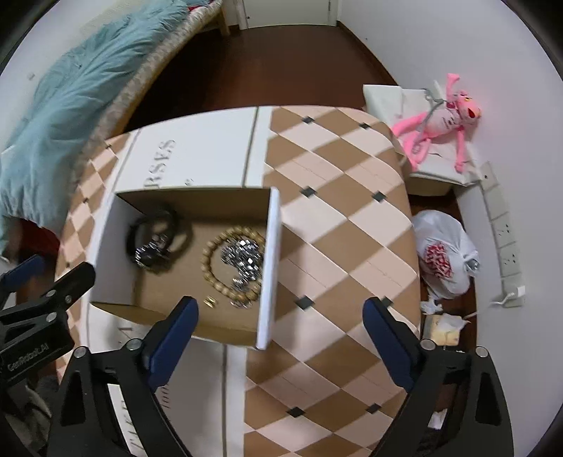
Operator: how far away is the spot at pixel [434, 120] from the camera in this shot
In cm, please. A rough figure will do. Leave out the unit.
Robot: 49
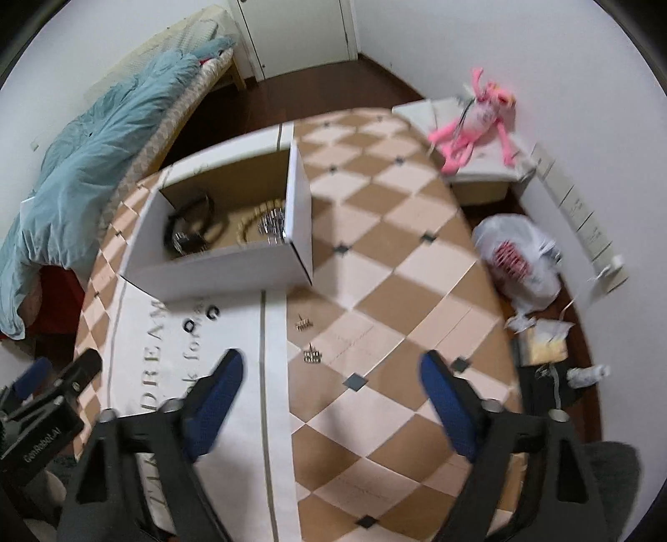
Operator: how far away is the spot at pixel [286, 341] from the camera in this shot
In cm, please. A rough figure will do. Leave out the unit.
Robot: 21
